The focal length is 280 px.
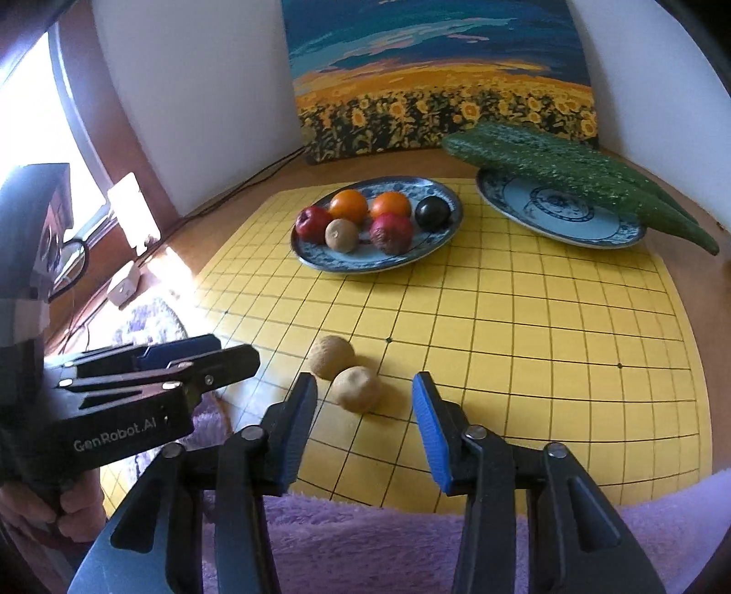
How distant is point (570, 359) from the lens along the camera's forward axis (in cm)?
12.2

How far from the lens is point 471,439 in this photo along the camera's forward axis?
0.072 meters

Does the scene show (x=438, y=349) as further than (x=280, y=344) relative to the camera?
No

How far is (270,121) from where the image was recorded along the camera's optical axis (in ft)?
1.421

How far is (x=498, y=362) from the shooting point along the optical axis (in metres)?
0.135

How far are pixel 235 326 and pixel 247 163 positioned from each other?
42.8cm

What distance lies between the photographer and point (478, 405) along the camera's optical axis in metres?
0.123

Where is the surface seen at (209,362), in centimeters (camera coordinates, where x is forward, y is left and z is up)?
(11.8, 7.6, -2.7)

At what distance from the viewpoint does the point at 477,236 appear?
20.5 centimetres

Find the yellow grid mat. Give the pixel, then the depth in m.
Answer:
[525,329], 0.143 m

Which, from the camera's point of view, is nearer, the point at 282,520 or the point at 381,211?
the point at 282,520

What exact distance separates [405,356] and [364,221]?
13.7cm

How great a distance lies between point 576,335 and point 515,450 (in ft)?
0.336

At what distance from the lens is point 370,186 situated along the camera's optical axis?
0.910 ft

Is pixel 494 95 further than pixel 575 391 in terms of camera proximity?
Yes

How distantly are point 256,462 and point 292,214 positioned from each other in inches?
11.24

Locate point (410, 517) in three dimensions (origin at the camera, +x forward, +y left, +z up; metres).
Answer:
(0.085, -0.017, -0.081)

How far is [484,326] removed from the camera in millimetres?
152
